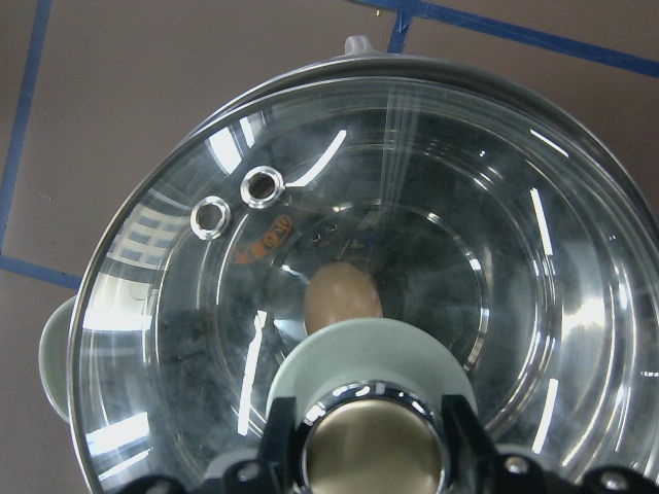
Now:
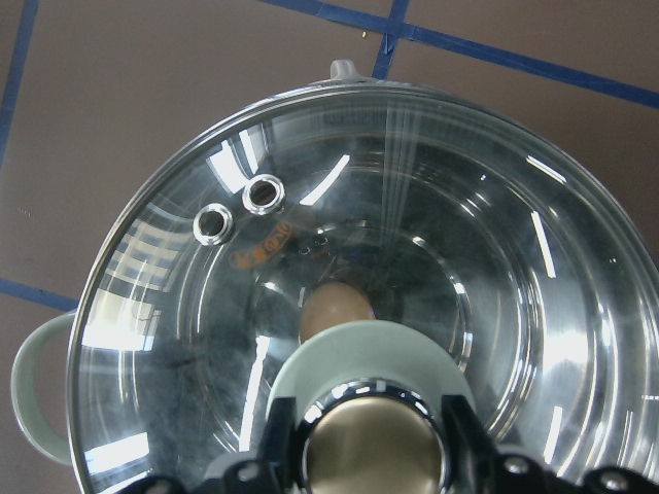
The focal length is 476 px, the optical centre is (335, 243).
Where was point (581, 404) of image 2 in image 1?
[599, 375]
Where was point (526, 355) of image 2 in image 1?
[544, 327]
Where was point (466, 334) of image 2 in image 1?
[483, 310]
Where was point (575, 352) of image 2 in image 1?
[593, 323]
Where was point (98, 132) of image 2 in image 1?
[115, 116]
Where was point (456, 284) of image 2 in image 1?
[472, 260]
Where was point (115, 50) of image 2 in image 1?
[131, 34]
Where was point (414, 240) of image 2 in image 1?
[429, 217]
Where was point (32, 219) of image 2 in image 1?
[53, 203]
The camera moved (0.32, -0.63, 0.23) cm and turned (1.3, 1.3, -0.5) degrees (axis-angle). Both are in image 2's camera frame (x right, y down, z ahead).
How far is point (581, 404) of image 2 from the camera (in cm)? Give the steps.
Match in image 1: (599, 375)
Lens distortion: small
Corrected for the turn = (599, 375) rotated by (-1.3, -1.3, 0.5) degrees = (586, 387)
Disparity in y = 387 − 404 = -17 px
Pixels from centre = 387 − 243 = 144 px
Depth = (focal length × move down − pixels from centre × move ahead) / disparity = (476 × (-0.63) − 144 × 0.23) / (-17) = (-299.88 − 33.12) / (-17) = -333 / (-17) = 19.6 cm
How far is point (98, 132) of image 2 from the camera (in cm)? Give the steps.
Match in image 1: (115, 116)
Lens distortion: small
Corrected for the turn = (115, 116) rotated by (-1.3, -1.3, 0.5) degrees = (104, 124)
Disparity in y = 124 − 132 = -8 px, too small to triangulate
Estimated depth ≈ 32.4 cm
